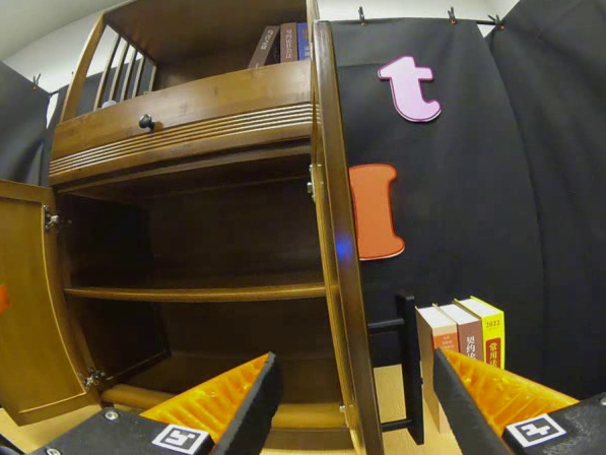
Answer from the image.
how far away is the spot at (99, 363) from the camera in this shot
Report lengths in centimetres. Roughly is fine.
56cm
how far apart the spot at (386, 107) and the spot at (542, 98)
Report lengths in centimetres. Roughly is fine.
53cm
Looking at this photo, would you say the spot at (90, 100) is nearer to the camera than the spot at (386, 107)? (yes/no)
No
